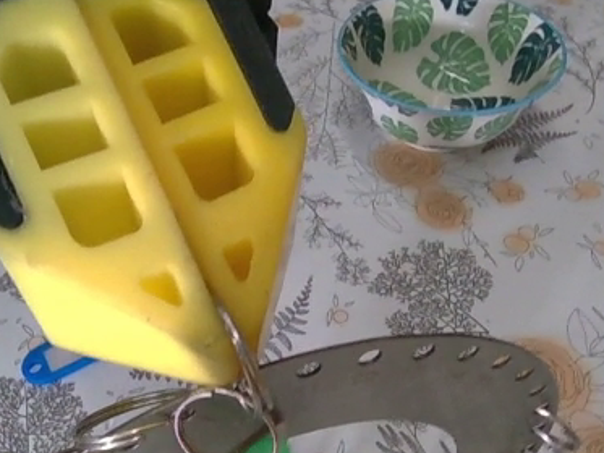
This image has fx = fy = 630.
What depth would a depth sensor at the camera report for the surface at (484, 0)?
The camera is 39.2 cm from the surface at (484, 0).
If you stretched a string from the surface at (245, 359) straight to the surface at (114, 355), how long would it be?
Roughly 2.1 cm in a straight line.
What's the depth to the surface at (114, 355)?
About 9.5 cm.
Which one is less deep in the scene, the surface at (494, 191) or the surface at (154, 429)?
the surface at (154, 429)
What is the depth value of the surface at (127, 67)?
Looks like 9.8 cm.
